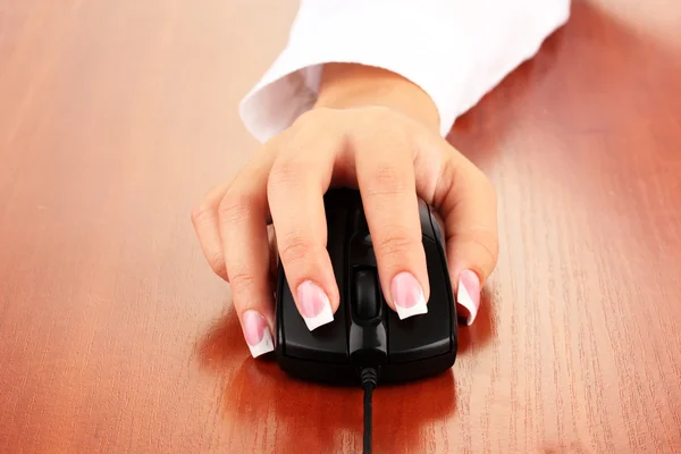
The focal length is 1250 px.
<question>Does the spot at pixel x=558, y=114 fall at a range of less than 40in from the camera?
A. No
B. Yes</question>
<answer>B. Yes</answer>
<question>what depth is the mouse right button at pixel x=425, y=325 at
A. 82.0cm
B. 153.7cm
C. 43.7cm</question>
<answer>C. 43.7cm</answer>
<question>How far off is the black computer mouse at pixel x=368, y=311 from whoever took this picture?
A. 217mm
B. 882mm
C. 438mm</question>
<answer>C. 438mm</answer>
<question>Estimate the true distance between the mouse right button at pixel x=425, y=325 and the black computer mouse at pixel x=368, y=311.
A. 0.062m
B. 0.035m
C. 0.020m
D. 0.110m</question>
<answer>C. 0.020m</answer>
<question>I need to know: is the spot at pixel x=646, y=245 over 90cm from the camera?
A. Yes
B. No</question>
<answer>B. No</answer>
